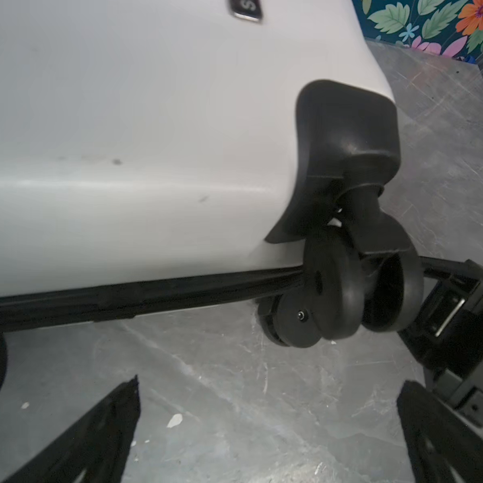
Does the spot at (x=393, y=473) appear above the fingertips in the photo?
No.
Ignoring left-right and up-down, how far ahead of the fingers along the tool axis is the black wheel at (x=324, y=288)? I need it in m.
In the pointing direction, the distance still to close between the jaws and the black wheel at (x=324, y=288) is 0.054 metres.
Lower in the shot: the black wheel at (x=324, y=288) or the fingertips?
In the shot, the fingertips appear lower than the black wheel at (x=324, y=288).
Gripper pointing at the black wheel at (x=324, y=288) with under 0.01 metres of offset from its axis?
No.
